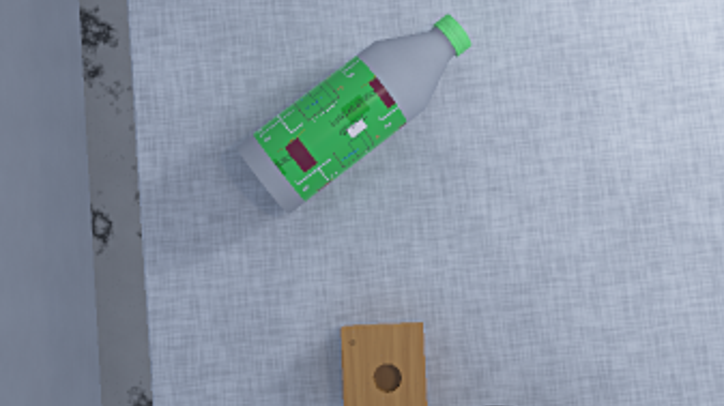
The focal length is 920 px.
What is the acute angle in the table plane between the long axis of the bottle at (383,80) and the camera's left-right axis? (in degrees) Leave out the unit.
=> 38
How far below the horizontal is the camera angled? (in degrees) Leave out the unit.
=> 84
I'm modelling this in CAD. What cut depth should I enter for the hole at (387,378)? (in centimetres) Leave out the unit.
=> 1.6
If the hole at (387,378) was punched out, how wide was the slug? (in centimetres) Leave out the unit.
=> 2.0
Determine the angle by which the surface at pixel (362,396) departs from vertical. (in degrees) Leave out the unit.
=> 89
